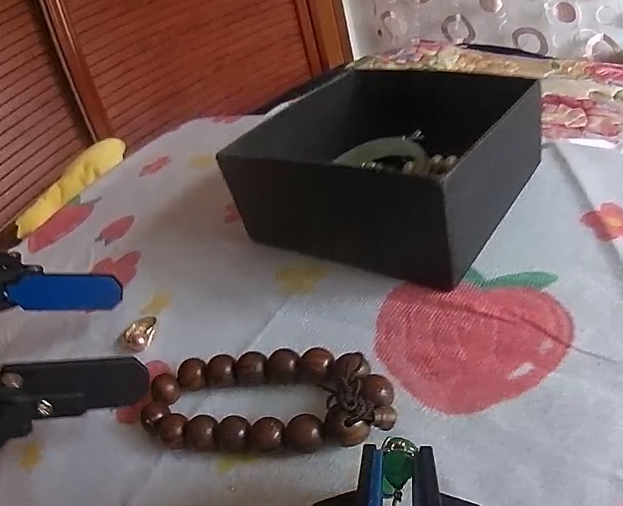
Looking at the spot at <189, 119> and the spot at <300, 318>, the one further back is the spot at <189, 119>.
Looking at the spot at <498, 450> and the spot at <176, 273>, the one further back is the spot at <176, 273>.
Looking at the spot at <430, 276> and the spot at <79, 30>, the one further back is the spot at <79, 30>.
